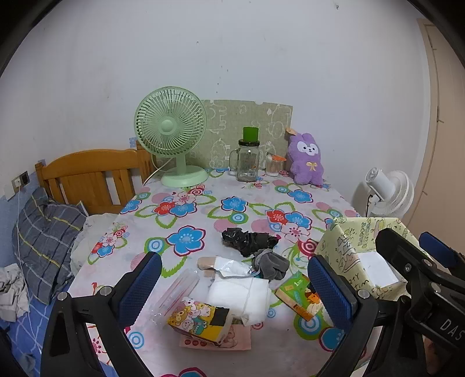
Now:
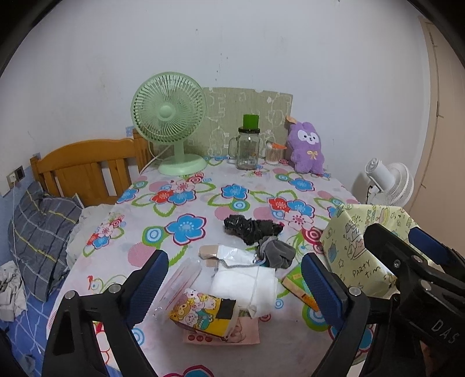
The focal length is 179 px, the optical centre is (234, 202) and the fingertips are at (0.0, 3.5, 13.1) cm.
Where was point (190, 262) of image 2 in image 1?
[188, 273]
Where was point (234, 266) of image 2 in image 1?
[229, 277]
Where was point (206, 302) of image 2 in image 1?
[201, 309]
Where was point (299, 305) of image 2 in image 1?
[290, 314]
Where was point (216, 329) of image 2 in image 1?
[210, 334]
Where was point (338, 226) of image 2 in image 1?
[331, 239]
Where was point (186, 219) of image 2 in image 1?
[186, 231]
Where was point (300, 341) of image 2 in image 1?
[291, 348]
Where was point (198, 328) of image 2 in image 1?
[193, 333]
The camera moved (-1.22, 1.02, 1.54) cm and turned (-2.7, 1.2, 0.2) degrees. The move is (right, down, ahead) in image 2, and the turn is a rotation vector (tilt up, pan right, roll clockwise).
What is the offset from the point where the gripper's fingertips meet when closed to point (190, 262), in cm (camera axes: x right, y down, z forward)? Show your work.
In image 1: (188, 273)
Lens distortion: small
Corrected for the turn = (188, 273) rotated by (2.7, -1.2, -0.2) degrees = (185, 264)
Shift in x = 185 − 190 = -5 px, too small to triangulate
Depth ≈ 24.3 cm
Right of the camera ≈ -6.4 cm
Down from the camera ≈ 8.7 cm
From the fingertips = (right, down, depth) − fingertips = (-6.4, 8.7, 24.3) − (0.0, 3.5, 13.1) = (-6.4, 5.2, 11.2) cm
Between the fingers? no
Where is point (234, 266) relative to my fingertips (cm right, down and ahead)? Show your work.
In image 1: (229, 277)
Lens distortion: small
Corrected for the turn = (229, 277) rotated by (2.7, -1.2, -0.2) degrees = (226, 267)
Shift in x = 226 − 234 = -8 px, too small to triangulate
Depth ≈ 24.0 cm
Right of the camera ≈ 0.0 cm
Down from the camera ≈ 8.9 cm
From the fingertips = (right, down, depth) − fingertips = (0.0, 8.9, 24.0) − (0.0, 3.5, 13.1) = (0.0, 5.4, 10.9) cm
Between the fingers? no
